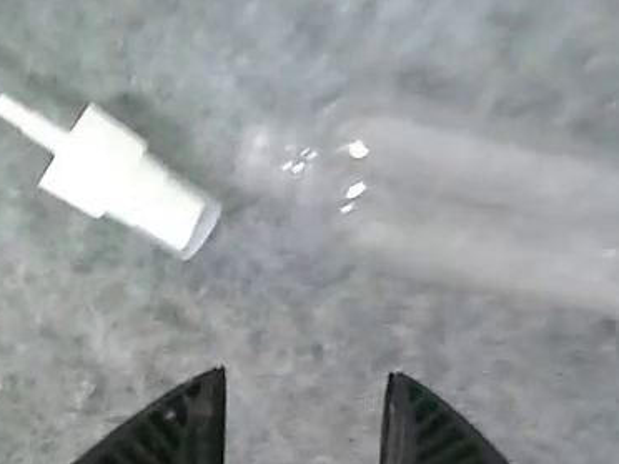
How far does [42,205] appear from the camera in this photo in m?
0.202

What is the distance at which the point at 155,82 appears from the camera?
0.662 ft

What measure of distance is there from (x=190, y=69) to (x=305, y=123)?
34mm

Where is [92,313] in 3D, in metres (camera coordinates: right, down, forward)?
(-0.061, 0.023, 0.210)

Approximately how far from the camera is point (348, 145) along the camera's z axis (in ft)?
0.695

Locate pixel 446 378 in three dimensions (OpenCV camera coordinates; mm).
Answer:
(43, 45, 230)

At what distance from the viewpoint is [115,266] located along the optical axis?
209 millimetres

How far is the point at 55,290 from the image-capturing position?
8.15 inches

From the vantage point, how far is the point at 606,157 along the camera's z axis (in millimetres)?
220

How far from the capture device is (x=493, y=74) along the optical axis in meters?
0.212

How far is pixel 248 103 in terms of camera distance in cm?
20.6

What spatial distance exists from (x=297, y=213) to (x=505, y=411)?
93 mm

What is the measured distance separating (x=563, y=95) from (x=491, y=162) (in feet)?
0.087

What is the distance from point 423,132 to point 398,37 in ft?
0.087

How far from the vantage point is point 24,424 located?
0.213 m

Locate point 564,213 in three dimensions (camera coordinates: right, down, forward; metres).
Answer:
(0.075, -0.005, 0.222)

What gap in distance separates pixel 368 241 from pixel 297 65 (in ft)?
0.174

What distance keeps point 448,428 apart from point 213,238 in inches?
4.28
